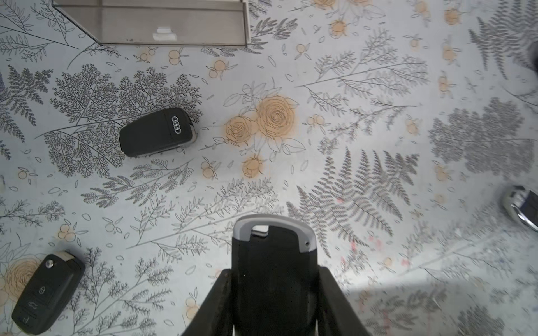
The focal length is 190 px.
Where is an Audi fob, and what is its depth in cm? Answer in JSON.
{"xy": [163, 131], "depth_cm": 17.5}
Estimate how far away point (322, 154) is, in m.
0.205
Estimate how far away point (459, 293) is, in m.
0.209
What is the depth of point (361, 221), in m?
0.205
